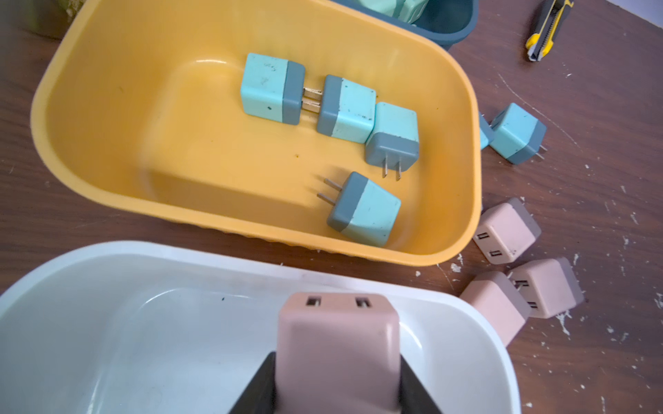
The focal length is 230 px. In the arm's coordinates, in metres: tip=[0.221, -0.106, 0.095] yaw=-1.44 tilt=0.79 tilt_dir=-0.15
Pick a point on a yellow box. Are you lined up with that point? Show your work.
Yellow box: pixel (146, 135)
Spot straight below the gripper: (332, 356)
Offset right in the picture ≈ -0.120 m
Offset up in the picture ≈ 0.130 m
Picture right, in the arm's axes = (cos(yaw), sin(yaw)) = (cos(-1.44), sin(-1.44)) = (0.130, -0.991)
Picture up, in the arm's axes = (-sin(yaw), cos(yaw)) = (0.991, 0.130)
Move = offset right · picture right + offset up · picture up = -0.120 · (0.130, -0.991) + 0.130 · (0.991, 0.130) = (0.113, 0.136) m
Goal = tip + move = (0.221, -0.106) + (0.113, 0.136) = (0.334, 0.030) m
Distance to move = √(0.113² + 0.136²) = 0.177 m
Lined up (within 0.02 m)? 0.177 ≥ 0.02, so no
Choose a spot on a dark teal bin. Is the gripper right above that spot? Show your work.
Dark teal bin: pixel (445, 23)
Spot straight below the gripper: (332, 356)
Offset right in the picture ≈ 0.130 m
Offset up in the picture ≈ 0.270 m
Picture right, in the arm's axes = (cos(yaw), sin(yaw)) = (cos(-1.44), sin(-1.44)) = (0.130, -0.991)
Picture up, in the arm's axes = (-sin(yaw), cos(yaw)) = (0.991, 0.130)
Move = offset right · picture right + offset up · picture up = 0.130 · (0.130, -0.991) + 0.270 · (0.991, 0.130) = (0.284, -0.094) m
Goal = tip + move = (0.221, -0.106) + (0.284, -0.094) = (0.505, -0.200) m
Distance to move = √(0.284² + (-0.094)²) = 0.299 m
Lined up (within 0.02 m)? 0.299 ≥ 0.02, so no
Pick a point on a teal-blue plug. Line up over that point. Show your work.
Teal-blue plug: pixel (519, 130)
Spot straight below the gripper: (332, 356)
Offset right in the picture ≈ 0.210 m
Offset up in the picture ≈ 0.174 m
Picture right, in the arm's axes = (cos(yaw), sin(yaw)) = (cos(-1.44), sin(-1.44)) = (0.130, -0.991)
Picture up, in the arm's axes = (-sin(yaw), cos(yaw)) = (0.991, 0.130)
Move = offset right · picture right + offset up · picture up = 0.210 · (0.130, -0.991) + 0.174 · (0.991, 0.130) = (0.200, -0.185) m
Goal = tip + move = (0.221, -0.106) + (0.200, -0.185) = (0.421, -0.291) m
Distance to move = √(0.200² + (-0.185)²) = 0.272 m
Lined up before the move (within 0.02 m)? 0.272 ≥ 0.02, so no
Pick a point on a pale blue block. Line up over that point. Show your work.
Pale blue block: pixel (266, 69)
Spot straight below the gripper: (332, 356)
Offset right in the picture ≈ -0.040 m
Offset up in the picture ≈ 0.182 m
Picture right, in the arm's axes = (cos(yaw), sin(yaw)) = (cos(-1.44), sin(-1.44)) = (0.130, -0.991)
Picture up, in the arm's axes = (-sin(yaw), cos(yaw)) = (0.991, 0.130)
Move = offset right · picture right + offset up · picture up = -0.040 · (0.130, -0.991) + 0.182 · (0.991, 0.130) = (0.175, 0.063) m
Goal = tip + move = (0.221, -0.106) + (0.175, 0.063) = (0.396, -0.043) m
Distance to move = √(0.175² + 0.063²) = 0.186 m
Lined up before the move (within 0.02 m)? 0.186 ≥ 0.02, so no
